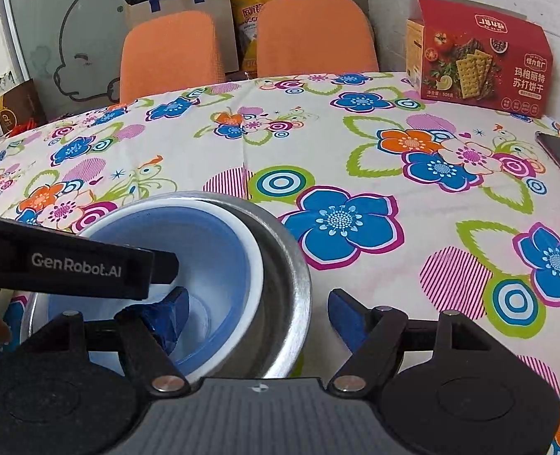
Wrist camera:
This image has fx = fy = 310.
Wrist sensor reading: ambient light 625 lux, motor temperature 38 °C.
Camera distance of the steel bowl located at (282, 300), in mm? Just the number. 109
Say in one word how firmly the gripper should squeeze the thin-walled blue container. Gently
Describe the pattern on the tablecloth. The tablecloth has a colorful floral pattern on a white background.
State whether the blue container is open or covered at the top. The blue container is open, with no lid on it.
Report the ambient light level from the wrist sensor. The ambient light level is 625 lux.
